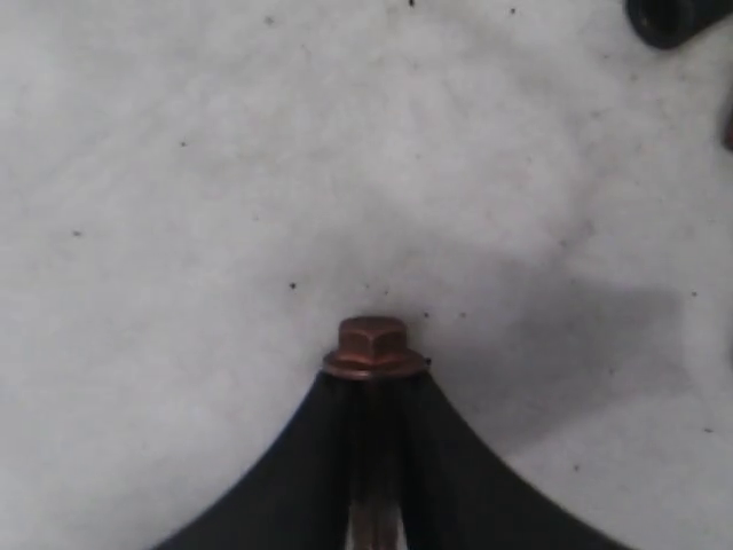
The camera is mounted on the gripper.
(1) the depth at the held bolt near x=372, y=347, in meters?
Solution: 0.112 meters.
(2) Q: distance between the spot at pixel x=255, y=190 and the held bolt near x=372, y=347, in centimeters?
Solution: 4.2 centimeters.
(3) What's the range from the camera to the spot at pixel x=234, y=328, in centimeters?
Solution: 12.1 centimeters.
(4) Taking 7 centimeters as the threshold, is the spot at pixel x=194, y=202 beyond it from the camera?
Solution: Yep.
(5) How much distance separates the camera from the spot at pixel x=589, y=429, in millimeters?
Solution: 130 millimeters.
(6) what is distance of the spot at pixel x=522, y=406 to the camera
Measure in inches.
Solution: 5.1 inches.
